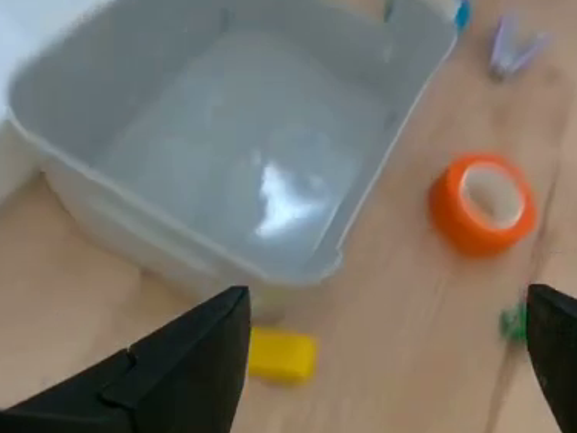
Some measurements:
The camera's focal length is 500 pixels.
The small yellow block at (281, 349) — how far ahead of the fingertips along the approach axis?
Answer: 9.2 centimetres
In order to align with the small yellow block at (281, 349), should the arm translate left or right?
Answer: Left
